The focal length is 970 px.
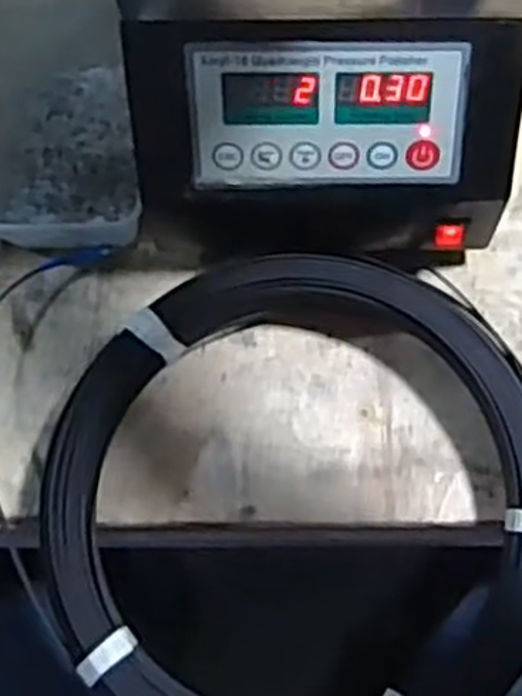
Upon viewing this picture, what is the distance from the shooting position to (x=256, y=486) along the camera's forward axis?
621 mm

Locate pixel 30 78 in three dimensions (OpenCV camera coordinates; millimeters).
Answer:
(-167, -196, 694)

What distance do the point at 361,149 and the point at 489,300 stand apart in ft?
0.539

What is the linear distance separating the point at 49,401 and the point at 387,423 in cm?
21.9

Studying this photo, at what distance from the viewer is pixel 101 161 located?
2.226 feet

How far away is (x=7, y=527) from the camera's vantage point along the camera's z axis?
0.601 m

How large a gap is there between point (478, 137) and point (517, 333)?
16.0cm

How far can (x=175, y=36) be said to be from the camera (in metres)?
0.499

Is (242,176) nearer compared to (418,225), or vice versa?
(242,176)

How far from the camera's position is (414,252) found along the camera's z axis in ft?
2.174

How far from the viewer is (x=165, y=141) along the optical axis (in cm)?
54.2

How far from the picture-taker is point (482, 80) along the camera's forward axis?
50.9 cm

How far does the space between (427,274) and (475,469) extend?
5.10 inches

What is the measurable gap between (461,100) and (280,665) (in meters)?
0.994

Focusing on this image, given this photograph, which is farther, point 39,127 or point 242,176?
point 39,127

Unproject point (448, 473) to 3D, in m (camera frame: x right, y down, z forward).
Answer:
(0.118, 0.078, 0.614)

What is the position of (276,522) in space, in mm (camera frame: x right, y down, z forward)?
(10, 107, 619)

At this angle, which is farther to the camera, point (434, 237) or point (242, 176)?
point (434, 237)

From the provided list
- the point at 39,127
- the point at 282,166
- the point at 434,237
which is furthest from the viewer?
the point at 39,127

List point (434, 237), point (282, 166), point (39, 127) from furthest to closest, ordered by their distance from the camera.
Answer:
point (39, 127)
point (434, 237)
point (282, 166)

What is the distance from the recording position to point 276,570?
133.8 centimetres

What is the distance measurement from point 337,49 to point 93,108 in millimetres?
247

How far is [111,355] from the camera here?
1.963 ft
